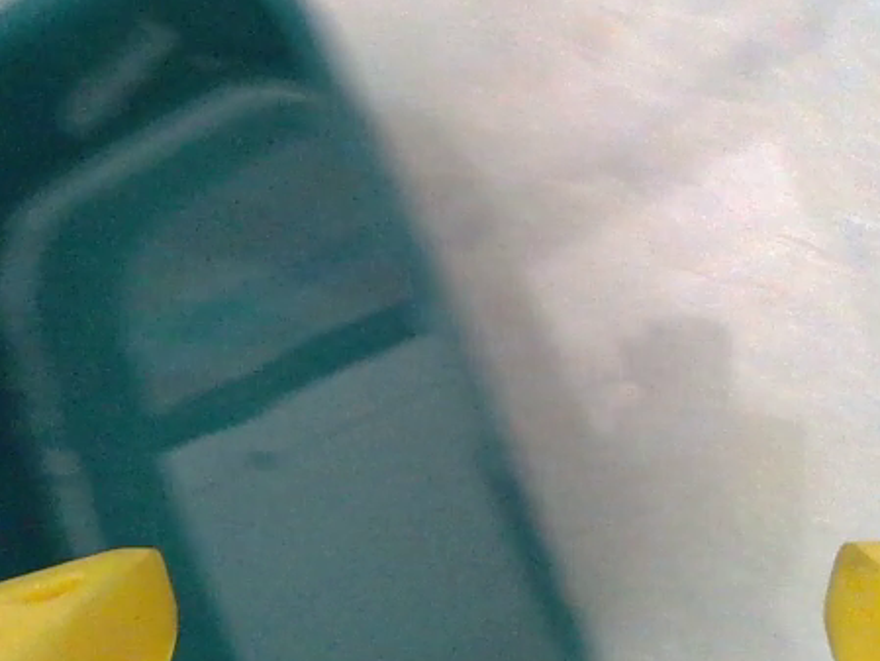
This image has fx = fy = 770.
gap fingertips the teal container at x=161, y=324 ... 7.1 in.
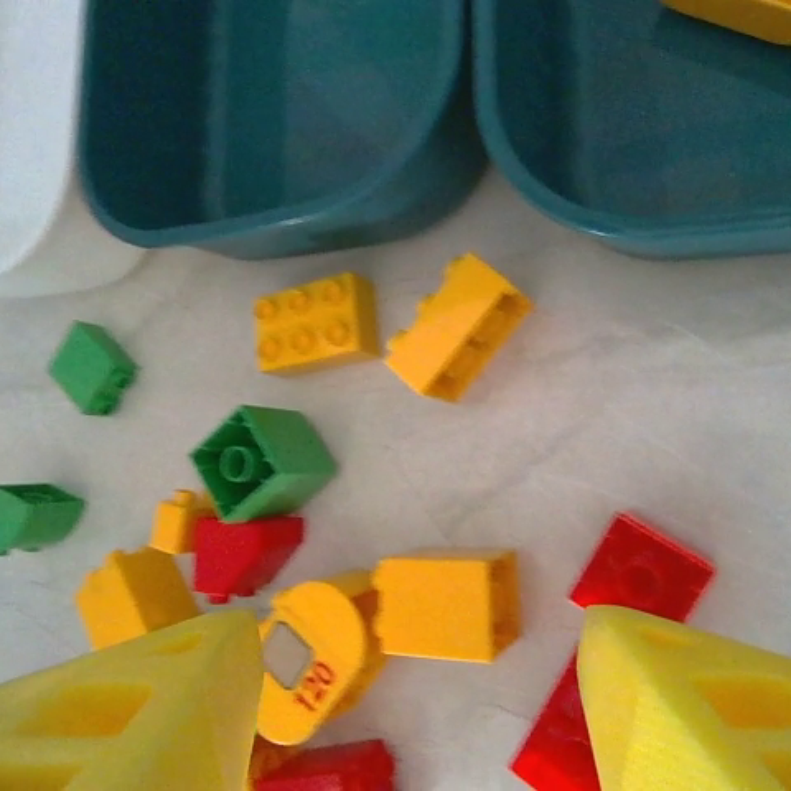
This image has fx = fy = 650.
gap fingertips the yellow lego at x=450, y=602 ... 4.6 in.
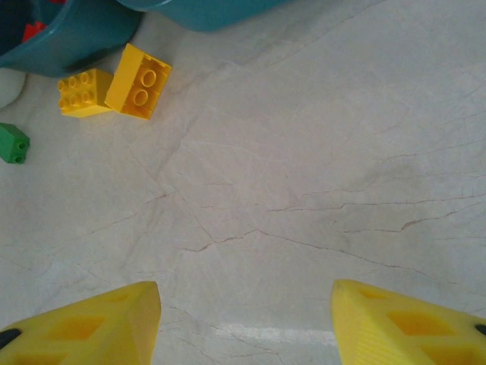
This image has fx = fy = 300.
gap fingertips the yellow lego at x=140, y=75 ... 7.3 in.
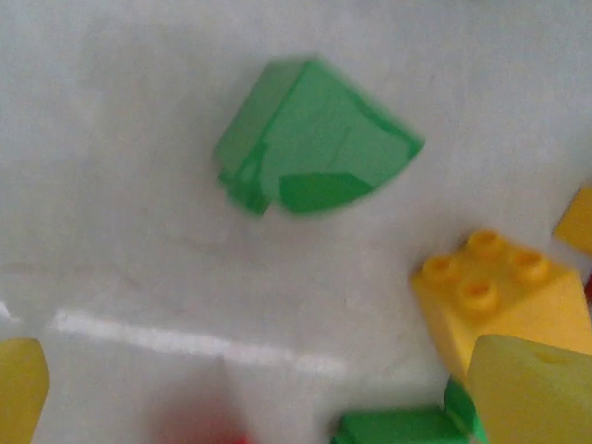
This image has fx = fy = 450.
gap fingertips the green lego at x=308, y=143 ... 1.8 in.
